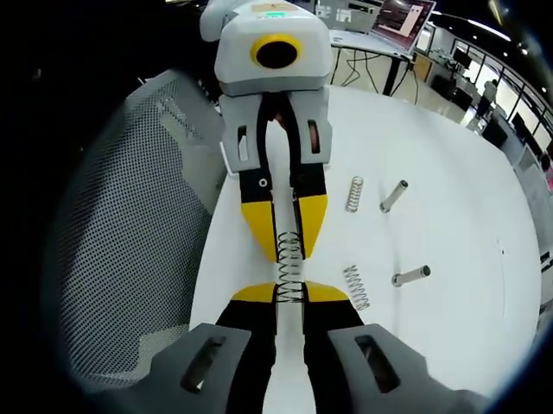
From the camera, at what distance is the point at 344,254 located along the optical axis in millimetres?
197

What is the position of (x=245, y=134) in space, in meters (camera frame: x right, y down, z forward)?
(-0.027, -0.049, 0.120)

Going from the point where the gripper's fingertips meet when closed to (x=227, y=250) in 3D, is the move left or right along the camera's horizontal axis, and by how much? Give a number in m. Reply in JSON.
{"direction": "left", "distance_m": 0.069}

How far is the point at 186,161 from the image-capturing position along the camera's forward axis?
0.225 metres

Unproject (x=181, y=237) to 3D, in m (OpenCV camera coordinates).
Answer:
(-0.134, 0.044, 0.213)

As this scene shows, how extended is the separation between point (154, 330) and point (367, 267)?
26.6 centimetres

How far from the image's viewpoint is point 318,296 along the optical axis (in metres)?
0.090

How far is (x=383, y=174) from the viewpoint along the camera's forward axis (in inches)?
10.21

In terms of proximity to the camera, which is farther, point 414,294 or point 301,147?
point 414,294

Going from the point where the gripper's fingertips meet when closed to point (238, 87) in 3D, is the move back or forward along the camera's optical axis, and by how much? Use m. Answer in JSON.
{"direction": "back", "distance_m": 0.023}

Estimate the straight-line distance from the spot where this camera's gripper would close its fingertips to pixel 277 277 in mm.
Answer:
63

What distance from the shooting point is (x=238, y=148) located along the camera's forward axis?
0.400ft

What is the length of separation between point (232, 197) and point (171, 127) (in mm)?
130

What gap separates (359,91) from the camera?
1.374 ft

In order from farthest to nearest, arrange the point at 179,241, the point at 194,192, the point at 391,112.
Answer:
the point at 391,112, the point at 194,192, the point at 179,241

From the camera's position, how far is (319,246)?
0.203m

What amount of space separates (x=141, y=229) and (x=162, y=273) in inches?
2.32

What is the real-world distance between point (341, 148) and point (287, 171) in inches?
4.17

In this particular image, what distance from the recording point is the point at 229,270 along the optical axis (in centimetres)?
18.9

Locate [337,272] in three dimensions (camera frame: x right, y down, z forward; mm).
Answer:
(59, 75, 187)

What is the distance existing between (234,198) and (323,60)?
0.196m

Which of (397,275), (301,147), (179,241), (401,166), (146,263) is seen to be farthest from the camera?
(401,166)

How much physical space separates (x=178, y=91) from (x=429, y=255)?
413 mm

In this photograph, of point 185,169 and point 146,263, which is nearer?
point 146,263

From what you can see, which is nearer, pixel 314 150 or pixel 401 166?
pixel 314 150

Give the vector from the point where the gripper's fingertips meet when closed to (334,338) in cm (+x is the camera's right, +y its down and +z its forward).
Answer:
(1.4, -1.4, -7.5)

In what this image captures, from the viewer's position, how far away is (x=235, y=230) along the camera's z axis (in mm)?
215
